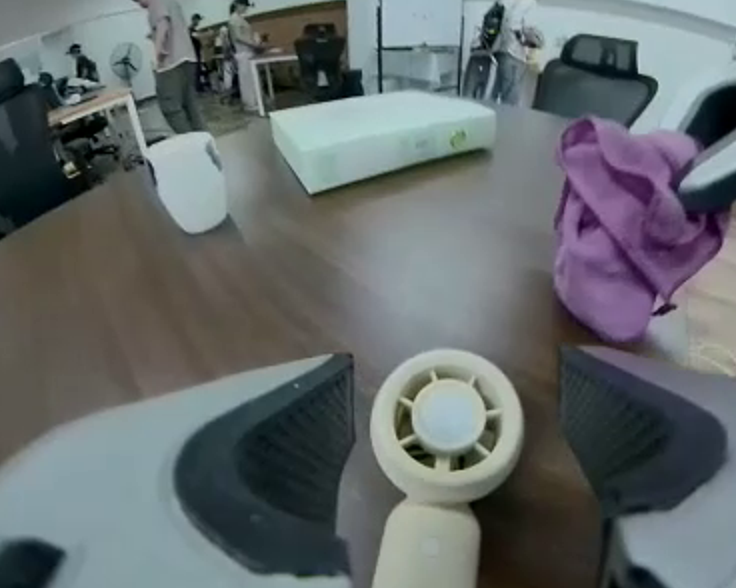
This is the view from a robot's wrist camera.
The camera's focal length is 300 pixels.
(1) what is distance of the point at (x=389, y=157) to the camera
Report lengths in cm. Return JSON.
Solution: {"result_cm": 38.0}
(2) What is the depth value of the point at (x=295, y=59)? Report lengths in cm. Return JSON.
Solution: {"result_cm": 291.3}
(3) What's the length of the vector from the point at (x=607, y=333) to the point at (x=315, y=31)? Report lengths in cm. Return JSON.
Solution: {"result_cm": 324.8}
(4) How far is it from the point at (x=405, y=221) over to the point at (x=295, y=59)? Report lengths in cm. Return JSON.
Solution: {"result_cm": 379.6}
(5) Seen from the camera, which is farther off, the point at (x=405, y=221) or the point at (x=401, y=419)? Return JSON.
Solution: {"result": "point at (x=405, y=221)"}
